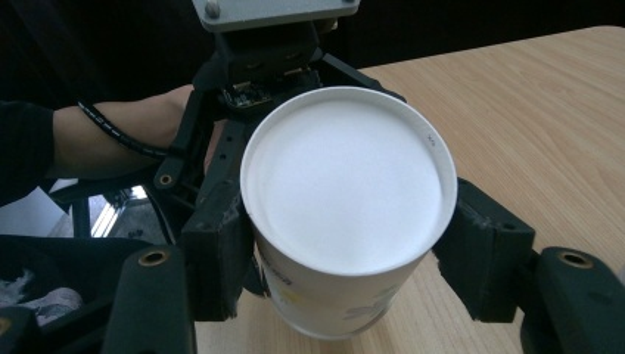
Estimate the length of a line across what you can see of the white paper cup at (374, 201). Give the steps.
Physical size ~ 4.9 cm
Edges: (256, 235), (456, 178)
Apparent size = sqrt((456 - 256)**2 + (235 - 178)**2) = 208 px
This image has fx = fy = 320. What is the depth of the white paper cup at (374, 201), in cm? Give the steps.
Distance from the camera = focal length * physical size / apparent size = 320 * 4.9 / 208 = 7.5 cm
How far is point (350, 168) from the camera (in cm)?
7.9
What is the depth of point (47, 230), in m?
1.26
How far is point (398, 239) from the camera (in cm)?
7.2
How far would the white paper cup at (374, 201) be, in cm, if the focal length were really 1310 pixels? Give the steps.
Distance from the camera = focal length * physical size / apparent size = 1310 * 4.9 / 208 = 30.9 cm
